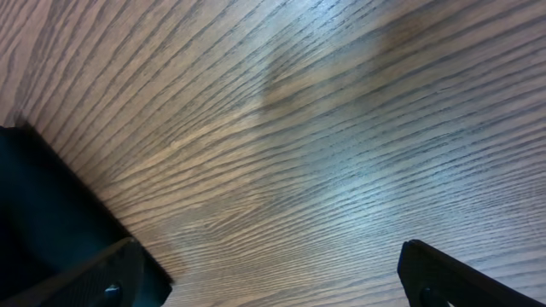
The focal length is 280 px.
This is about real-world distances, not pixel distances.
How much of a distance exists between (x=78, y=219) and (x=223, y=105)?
190 millimetres

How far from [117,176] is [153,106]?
0.289ft

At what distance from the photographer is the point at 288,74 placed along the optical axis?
0.157 metres

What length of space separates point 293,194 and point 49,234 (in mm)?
222

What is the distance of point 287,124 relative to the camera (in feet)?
0.563

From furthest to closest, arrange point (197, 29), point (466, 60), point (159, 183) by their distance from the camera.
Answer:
point (159, 183)
point (197, 29)
point (466, 60)

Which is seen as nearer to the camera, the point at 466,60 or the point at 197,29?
the point at 466,60

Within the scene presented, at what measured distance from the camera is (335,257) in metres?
0.213

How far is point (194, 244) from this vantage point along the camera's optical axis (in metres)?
0.254

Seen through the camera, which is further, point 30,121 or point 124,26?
point 30,121

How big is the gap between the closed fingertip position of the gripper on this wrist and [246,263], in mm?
166

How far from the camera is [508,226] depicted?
0.163 metres

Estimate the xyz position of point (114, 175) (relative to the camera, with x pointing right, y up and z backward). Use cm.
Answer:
(-13.6, -2.0, -24.0)

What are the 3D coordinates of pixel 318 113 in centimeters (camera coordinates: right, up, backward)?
(2.8, 2.3, -16.3)

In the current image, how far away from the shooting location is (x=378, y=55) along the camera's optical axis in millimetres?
140

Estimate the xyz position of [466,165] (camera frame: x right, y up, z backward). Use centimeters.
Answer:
(10.9, -0.8, -15.3)

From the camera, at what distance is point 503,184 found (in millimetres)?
152

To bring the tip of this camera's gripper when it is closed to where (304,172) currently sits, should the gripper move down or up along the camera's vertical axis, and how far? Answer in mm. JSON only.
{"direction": "up", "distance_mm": 21}

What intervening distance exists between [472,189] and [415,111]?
2.35 inches

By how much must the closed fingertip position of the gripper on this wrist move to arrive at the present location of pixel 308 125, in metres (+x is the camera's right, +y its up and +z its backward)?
(0.023, 0.051, -0.073)

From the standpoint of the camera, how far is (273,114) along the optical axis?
171 millimetres

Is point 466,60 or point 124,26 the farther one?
point 124,26

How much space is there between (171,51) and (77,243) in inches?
7.92

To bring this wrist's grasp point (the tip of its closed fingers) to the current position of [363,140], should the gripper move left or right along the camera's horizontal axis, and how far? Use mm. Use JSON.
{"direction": "right", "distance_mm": 55}

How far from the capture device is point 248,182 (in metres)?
0.202

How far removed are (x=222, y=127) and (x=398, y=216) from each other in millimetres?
130

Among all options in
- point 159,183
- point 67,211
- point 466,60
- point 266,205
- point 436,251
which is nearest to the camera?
point 436,251
